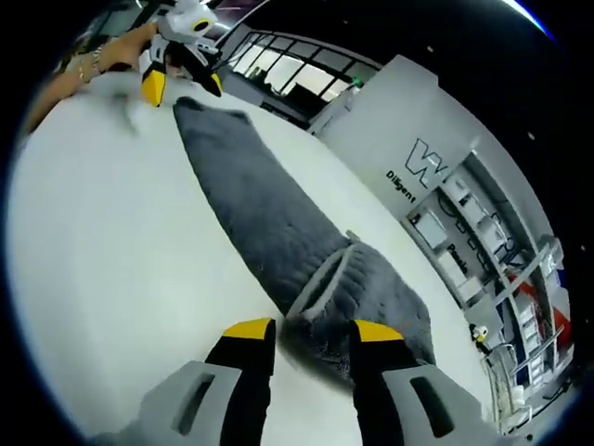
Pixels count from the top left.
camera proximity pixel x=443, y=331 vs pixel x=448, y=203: pixel x=443, y=331
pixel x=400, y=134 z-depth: 219.6 centimetres
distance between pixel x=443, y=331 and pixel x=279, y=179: 49.1 centimetres
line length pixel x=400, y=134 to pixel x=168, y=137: 273.7 centimetres
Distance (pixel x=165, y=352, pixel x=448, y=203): 275.3 centimetres
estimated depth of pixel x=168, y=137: 17.7 centimetres
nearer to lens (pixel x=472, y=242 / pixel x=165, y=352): pixel x=165, y=352
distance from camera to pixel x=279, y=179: 28.8 centimetres
